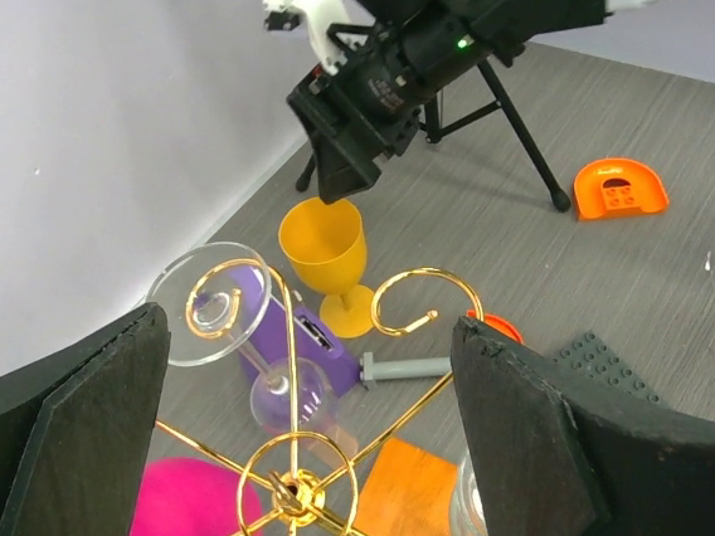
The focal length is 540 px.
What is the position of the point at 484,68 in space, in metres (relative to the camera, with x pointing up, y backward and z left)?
(0.223, -0.612, -0.140)

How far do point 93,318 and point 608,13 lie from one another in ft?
2.20

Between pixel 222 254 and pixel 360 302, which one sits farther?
pixel 360 302

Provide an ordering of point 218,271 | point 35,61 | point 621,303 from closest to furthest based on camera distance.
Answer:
point 218,271, point 35,61, point 621,303

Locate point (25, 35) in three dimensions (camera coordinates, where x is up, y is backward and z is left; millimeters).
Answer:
(227, -500, 323)

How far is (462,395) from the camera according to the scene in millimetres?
137

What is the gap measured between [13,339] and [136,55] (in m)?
0.37

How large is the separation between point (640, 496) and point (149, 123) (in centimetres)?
68.4

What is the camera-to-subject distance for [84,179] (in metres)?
0.61

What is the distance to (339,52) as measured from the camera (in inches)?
16.62

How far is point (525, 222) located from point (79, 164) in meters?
0.54

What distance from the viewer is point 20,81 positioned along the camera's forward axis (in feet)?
1.69

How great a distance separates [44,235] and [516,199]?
1.902ft

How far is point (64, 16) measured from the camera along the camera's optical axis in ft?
1.71

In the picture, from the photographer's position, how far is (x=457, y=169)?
2.504ft

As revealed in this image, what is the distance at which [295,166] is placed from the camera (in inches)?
32.58

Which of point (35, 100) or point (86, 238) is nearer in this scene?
point (35, 100)

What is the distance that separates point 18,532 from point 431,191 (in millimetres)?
707

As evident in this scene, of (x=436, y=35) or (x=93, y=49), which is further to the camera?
(x=93, y=49)

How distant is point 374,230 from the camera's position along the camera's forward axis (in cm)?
73.0

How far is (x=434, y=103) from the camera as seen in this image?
725 millimetres

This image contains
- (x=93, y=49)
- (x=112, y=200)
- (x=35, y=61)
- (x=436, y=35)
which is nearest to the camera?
(x=436, y=35)

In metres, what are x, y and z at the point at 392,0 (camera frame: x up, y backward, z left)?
(0.175, -0.354, -0.022)
